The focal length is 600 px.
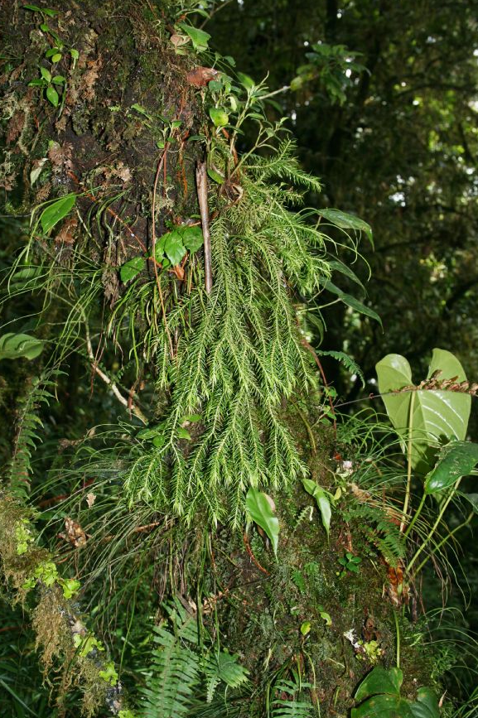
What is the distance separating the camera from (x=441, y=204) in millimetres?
3768

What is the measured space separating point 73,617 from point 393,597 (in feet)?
1.95

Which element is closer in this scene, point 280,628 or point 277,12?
point 280,628

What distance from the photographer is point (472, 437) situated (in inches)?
135

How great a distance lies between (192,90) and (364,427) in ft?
2.44

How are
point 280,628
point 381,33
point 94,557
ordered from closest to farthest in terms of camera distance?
point 280,628 → point 94,557 → point 381,33

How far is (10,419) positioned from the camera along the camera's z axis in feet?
8.64

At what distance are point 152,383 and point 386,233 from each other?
298cm

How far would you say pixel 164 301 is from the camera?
104 cm

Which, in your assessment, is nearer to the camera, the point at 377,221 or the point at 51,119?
the point at 51,119

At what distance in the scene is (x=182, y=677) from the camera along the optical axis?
1.04 meters

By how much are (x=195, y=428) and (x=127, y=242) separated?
13.6 inches

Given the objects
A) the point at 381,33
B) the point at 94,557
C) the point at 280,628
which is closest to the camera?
the point at 280,628

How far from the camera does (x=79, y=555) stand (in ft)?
3.94

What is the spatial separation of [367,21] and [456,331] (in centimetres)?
199

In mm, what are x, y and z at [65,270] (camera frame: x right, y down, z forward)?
(-347, -178, 1202)

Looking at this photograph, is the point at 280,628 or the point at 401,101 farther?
the point at 401,101

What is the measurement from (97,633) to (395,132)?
3318 mm

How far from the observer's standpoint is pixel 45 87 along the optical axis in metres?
1.04

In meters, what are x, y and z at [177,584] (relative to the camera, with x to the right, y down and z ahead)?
(-0.11, 0.40, 1.08)

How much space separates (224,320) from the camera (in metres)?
0.98

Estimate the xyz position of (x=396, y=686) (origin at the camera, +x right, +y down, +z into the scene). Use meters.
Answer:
(0.25, 0.52, 0.95)

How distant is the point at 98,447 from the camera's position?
10.5ft
